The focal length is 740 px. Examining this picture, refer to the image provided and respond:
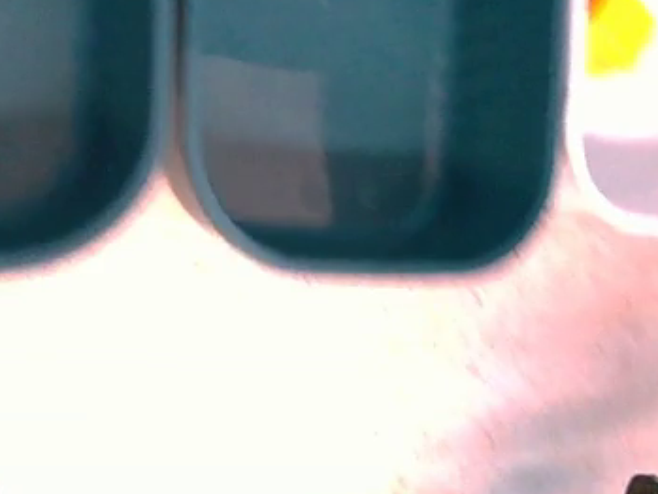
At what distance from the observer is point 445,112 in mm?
355

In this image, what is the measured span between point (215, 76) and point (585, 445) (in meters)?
0.291

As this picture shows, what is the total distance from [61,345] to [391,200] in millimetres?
159

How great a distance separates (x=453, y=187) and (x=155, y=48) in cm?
17.2

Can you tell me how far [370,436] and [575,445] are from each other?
0.139 meters

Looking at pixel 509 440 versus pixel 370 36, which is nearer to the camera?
pixel 370 36

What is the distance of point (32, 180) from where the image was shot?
10.44 inches

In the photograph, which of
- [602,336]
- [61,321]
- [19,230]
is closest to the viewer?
[19,230]

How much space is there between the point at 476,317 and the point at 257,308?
12.2cm

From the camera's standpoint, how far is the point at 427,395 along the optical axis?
0.365 m

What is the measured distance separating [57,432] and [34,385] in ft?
0.068

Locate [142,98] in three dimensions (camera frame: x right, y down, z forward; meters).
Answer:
(-0.062, -0.049, 0.239)

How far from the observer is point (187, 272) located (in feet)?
0.990

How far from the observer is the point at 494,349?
1.265 ft

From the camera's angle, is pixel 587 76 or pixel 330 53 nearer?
pixel 330 53

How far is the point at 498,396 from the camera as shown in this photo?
38.8cm

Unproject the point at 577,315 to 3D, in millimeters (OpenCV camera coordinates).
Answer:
(139, 38, 415)

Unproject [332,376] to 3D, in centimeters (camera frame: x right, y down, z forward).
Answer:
(0.1, 5.9, 33.8)

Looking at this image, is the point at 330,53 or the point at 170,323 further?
the point at 330,53

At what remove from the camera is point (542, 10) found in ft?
1.049

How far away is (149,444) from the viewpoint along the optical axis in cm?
29.6

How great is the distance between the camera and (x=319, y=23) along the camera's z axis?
1.064 feet

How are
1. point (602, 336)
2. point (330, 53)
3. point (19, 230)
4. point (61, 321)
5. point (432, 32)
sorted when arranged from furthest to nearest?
point (602, 336)
point (432, 32)
point (330, 53)
point (61, 321)
point (19, 230)
